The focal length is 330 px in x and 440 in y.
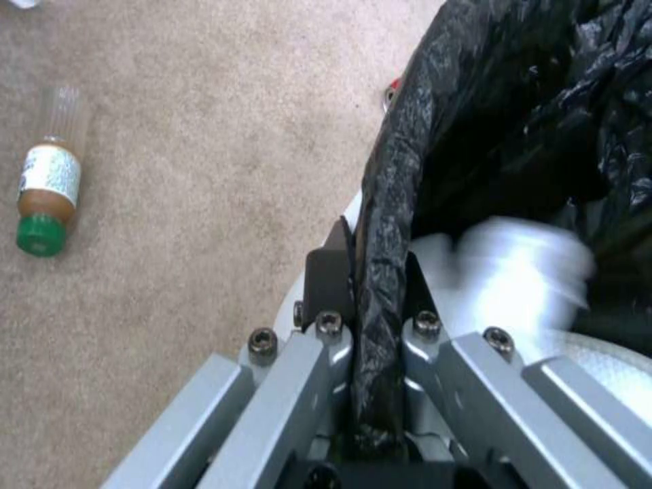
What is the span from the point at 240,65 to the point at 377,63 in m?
0.342

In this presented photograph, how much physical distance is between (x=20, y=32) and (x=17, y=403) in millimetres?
396

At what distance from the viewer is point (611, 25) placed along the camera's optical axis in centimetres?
15.1

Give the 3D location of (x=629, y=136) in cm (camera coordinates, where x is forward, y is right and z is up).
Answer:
(16.6, 15.2, 4.0)

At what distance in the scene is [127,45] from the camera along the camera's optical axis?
0.533 metres

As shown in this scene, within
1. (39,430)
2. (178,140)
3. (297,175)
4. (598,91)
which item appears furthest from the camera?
(297,175)

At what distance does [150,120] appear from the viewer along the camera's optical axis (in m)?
0.496

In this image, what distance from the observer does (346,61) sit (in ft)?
2.454

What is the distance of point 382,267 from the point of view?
0.097 metres

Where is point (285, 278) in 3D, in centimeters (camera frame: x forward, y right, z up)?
(48.0, -5.7, -3.7)

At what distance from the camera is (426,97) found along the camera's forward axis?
11.0 cm

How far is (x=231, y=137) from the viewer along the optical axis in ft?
1.778

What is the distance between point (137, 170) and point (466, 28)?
460mm

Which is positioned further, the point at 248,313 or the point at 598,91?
the point at 248,313

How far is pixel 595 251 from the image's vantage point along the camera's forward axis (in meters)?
0.190

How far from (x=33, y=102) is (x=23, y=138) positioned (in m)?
0.048

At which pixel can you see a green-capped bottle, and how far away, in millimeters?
[44,183], 357 millimeters

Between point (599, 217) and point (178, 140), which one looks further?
point (178, 140)
